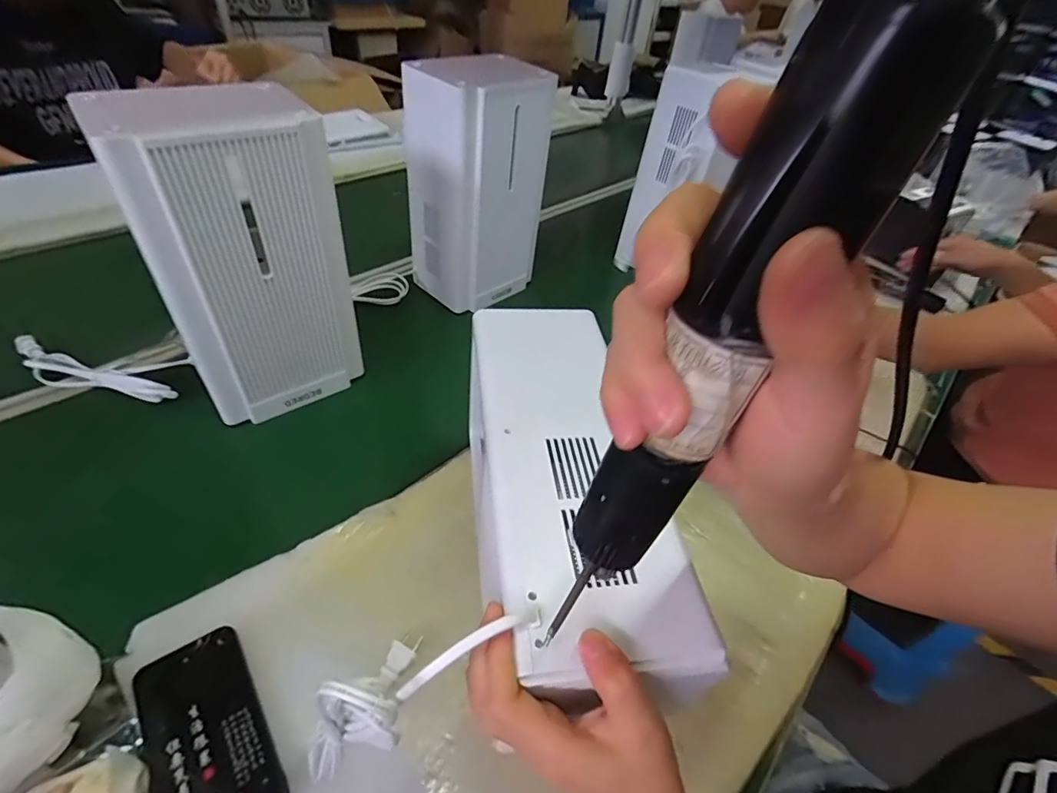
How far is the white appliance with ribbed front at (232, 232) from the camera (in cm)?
58.0
